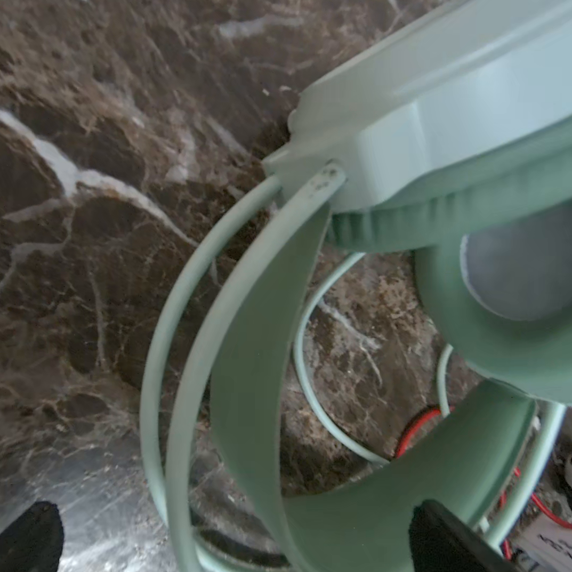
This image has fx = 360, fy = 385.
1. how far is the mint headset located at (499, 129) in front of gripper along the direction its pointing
0.8in
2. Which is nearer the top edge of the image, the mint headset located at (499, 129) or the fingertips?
The mint headset located at (499, 129)
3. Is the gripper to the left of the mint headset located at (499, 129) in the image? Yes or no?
Yes
